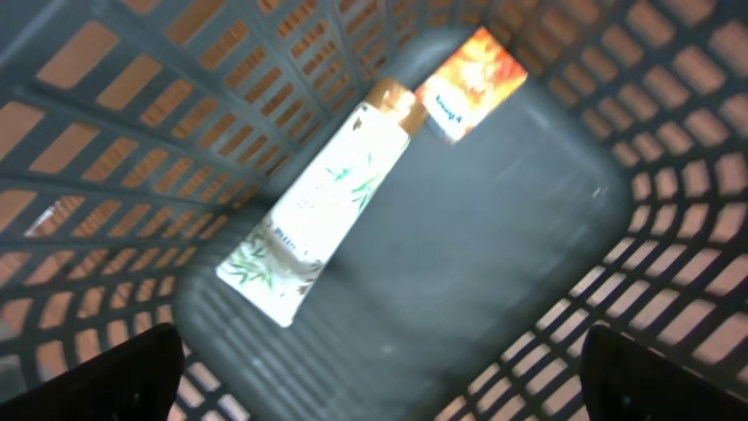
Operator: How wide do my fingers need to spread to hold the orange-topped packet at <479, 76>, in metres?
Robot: 0.053 metres, roughly.
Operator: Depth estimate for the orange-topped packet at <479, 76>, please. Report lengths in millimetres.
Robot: I'd estimate 300 millimetres.
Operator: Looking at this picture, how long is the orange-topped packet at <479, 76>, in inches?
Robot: Roughly 3.1 inches.
